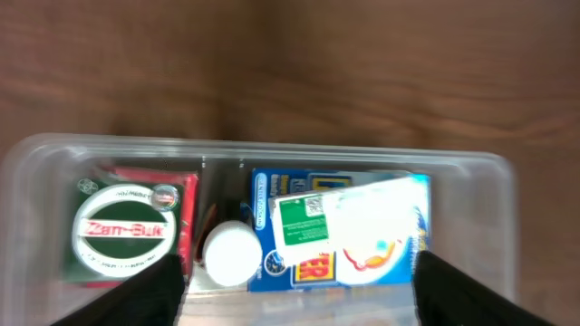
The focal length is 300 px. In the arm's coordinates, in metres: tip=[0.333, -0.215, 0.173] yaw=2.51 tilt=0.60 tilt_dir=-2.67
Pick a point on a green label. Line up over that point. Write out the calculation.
Green label: pixel (297, 225)
Spot straight below the gripper: (253, 234)
Gap right in the picture ≈ 0.042 m
Gap up in the picture ≈ -0.003 m
Picture right, in the arm's axes = (cos(yaw), sin(yaw)) = (cos(2.51), sin(2.51)) = (-0.807, 0.590)
Picture up, in the arm's axes = (-sin(yaw), cos(yaw)) = (-0.590, -0.807)
Move = gap right * picture right + gap up * picture up = 0.042 * (-0.807, 0.590) + (-0.003) * (-0.590, -0.807) = (-0.032, 0.027) m
New position = tip + move = (0.333, -0.215) + (-0.032, 0.027) = (0.301, -0.188) m
Distance to move = sqrt((-0.032)^2 + 0.027^2) = 0.042 m
Lined up before the move (within 0.02 m)? 0.042 >= 0.02, so no
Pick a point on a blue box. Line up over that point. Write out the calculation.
Blue box: pixel (264, 196)
Spot straight below the gripper: (253, 234)
Gap right in the picture ≈ 0.022 m
Gap up in the picture ≈ 0.017 m
Picture right, in the arm's axes = (cos(yaw), sin(yaw)) = (cos(2.51), sin(2.51)) = (-0.807, 0.590)
Picture up, in the arm's axes = (-sin(yaw), cos(yaw)) = (-0.590, -0.807)
Move = gap right * picture right + gap up * picture up = 0.022 * (-0.807, 0.590) + 0.017 * (-0.590, -0.807) = (-0.028, -0.001) m
New position = tip + move = (0.333, -0.215) + (-0.028, -0.001) = (0.305, -0.216) m
Distance to move = sqrt((-0.028)^2 + (-0.001)^2) = 0.028 m
Lined up before the move (within 0.02 m)? 0.028 >= 0.02, so no
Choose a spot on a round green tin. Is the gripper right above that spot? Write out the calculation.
Round green tin: pixel (124, 230)
Spot straight below the gripper: (253, 234)
Gap right in the picture ≈ -0.073 m
Gap up in the picture ≈ -0.002 m
Picture right, in the arm's axes = (cos(yaw), sin(yaw)) = (cos(2.51), sin(2.51)) = (-0.807, 0.590)
Picture up, in the arm's axes = (-sin(yaw), cos(yaw)) = (-0.590, -0.807)
Move = gap right * picture right + gap up * picture up = -0.073 * (-0.807, 0.590) + (-0.002) * (-0.590, -0.807) = (0.060, -0.041) m
New position = tip + move = (0.333, -0.215) + (0.060, -0.041) = (0.393, -0.256) m
Distance to move = sqrt(0.060^2 + (-0.041)^2) = 0.073 m
Lined up (within 0.02 m)? 0.073 >= 0.02, so no
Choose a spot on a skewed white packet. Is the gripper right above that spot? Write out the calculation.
Skewed white packet: pixel (363, 217)
Spot straight below the gripper: (253, 234)
Gap right in the picture ≈ 0.095 m
Gap up in the picture ≈ 0.002 m
Picture right, in the arm's axes = (cos(yaw), sin(yaw)) = (cos(2.51), sin(2.51)) = (-0.807, 0.590)
Picture up, in the arm's axes = (-sin(yaw), cos(yaw)) = (-0.590, -0.807)
Move = gap right * picture right + gap up * picture up = 0.095 * (-0.807, 0.590) + 0.002 * (-0.590, -0.807) = (-0.078, 0.054) m
New position = tip + move = (0.333, -0.215) + (-0.078, 0.054) = (0.255, -0.161) m
Distance to move = sqrt((-0.078)^2 + 0.054^2) = 0.095 m
Lined up (within 0.02 m)? 0.095 >= 0.02, so no
